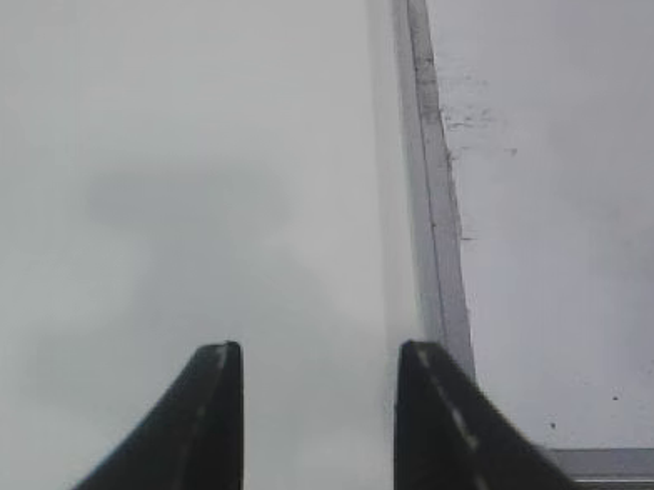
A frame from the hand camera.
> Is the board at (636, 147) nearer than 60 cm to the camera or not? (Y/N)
Y
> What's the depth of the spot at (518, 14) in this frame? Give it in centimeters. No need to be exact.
That's 47 cm.
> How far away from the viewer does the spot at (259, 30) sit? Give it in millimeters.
The camera is 470 mm from the spot at (259, 30).
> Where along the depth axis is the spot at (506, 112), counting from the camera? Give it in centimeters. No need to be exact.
Maybe 42 cm.
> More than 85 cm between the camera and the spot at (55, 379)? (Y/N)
N
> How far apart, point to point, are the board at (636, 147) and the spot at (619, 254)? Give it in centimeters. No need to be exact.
About 7 cm.
